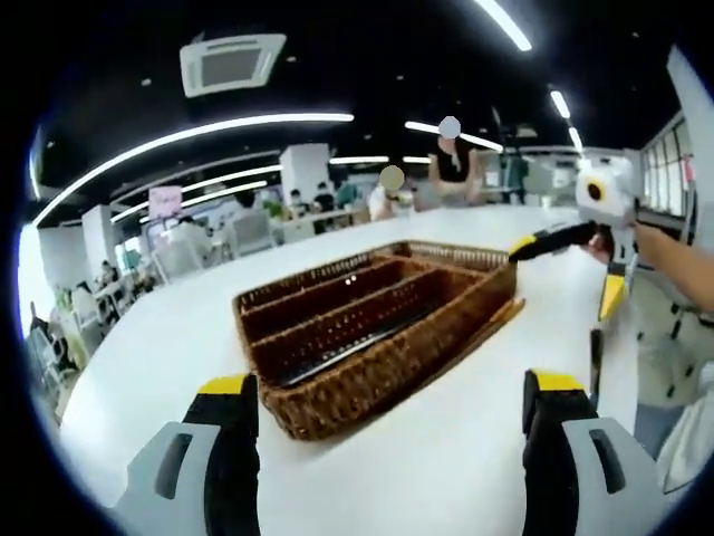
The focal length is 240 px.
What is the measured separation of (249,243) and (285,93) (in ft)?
7.224

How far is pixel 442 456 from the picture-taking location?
0.375 feet

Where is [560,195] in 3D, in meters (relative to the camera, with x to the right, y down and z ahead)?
(3.858, -1.692, 3.733)

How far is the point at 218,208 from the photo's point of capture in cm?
357.3

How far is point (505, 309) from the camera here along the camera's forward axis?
0.839ft

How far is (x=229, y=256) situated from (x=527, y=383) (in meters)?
2.465

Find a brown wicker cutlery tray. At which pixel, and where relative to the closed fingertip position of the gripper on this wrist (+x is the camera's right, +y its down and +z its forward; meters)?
(335, 398), offset (-0.026, 0.030, 0.014)

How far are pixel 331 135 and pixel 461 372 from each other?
4675 millimetres

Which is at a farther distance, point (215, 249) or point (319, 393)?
point (215, 249)

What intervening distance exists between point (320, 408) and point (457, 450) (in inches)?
3.71

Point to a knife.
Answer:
[597,361]

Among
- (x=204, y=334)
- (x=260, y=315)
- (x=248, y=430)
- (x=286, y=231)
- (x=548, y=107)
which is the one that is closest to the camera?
(x=248, y=430)

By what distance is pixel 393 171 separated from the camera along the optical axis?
5.787 feet

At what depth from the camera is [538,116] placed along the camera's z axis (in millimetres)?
3018

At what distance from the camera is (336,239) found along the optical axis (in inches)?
37.66

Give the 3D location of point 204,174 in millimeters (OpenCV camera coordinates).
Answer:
(-3344, -1923, 3290)

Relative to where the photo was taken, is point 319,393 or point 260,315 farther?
point 260,315

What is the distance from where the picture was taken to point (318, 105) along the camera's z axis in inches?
112.64

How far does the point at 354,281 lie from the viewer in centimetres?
33.6
